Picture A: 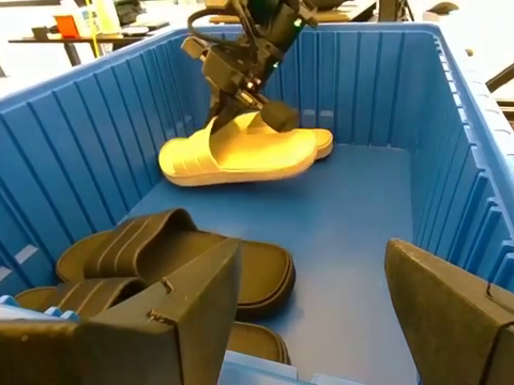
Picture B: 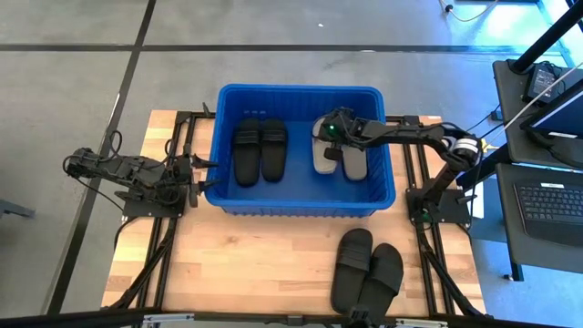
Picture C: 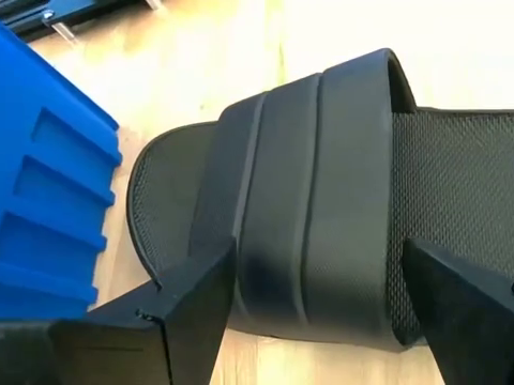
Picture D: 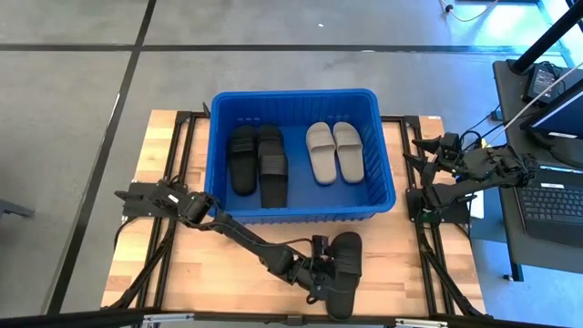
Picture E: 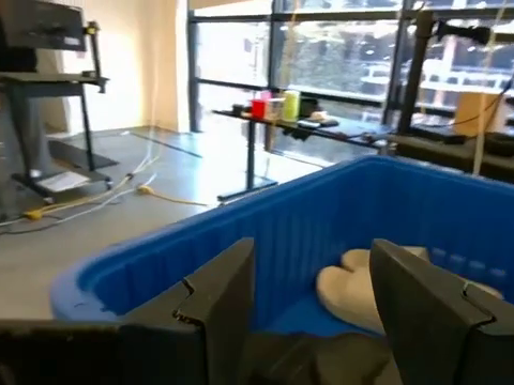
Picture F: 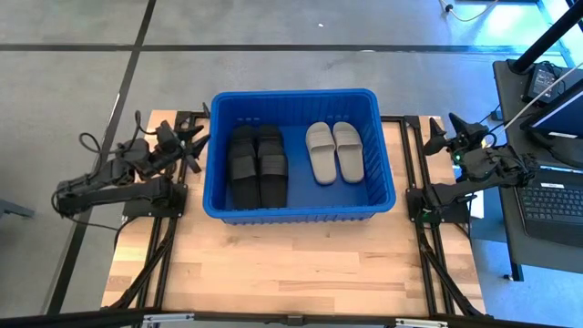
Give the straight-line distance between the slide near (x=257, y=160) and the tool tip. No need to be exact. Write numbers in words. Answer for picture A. thirty-five centimetres
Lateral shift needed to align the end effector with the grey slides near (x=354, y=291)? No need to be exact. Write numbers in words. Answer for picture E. right ten centimetres
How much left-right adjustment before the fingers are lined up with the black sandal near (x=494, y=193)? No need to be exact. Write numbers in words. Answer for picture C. right seven centimetres
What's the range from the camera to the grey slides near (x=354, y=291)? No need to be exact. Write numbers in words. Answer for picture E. fifty-one centimetres
